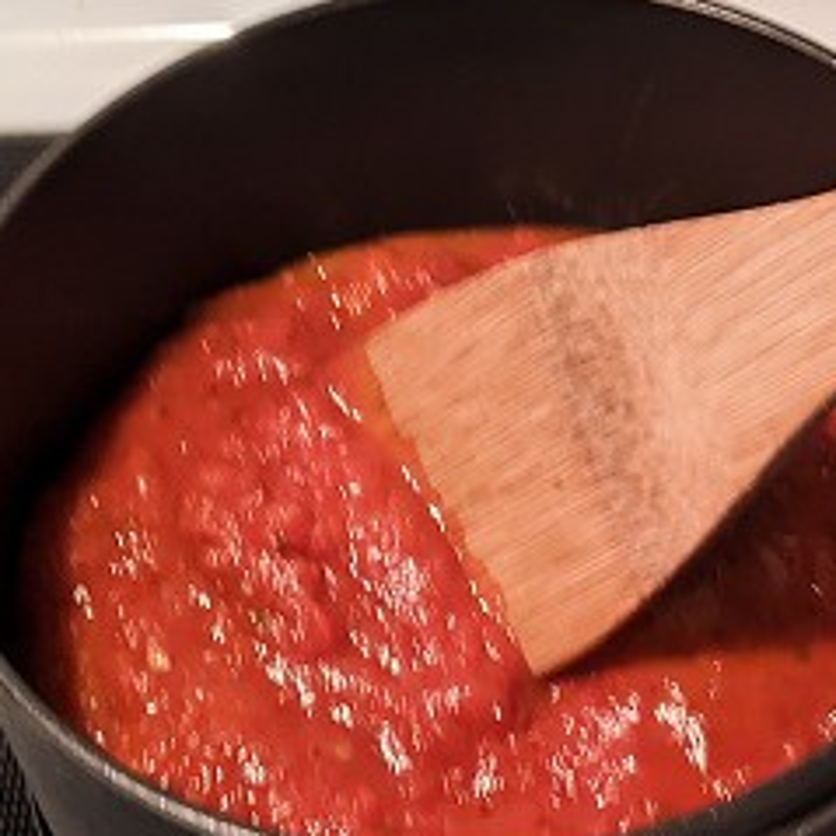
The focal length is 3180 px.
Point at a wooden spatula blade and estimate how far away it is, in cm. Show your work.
Location: (578, 424)
Edge pixels: (529, 666), (617, 236)
Size in pixels = sqrt((617 - 529)**2 + (666 - 236)**2) = 439 px
Actual size ~ 6.9 cm
Depth = focal length * actual size / size in pixels = 3180 * 6.9 / 439 = 50.0 cm
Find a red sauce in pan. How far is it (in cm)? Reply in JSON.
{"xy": [386, 634], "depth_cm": 51.0}
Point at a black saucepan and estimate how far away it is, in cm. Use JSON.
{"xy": [344, 180], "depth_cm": 55.6}
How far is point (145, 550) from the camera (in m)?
0.524
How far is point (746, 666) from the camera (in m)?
0.508
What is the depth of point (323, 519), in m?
0.520
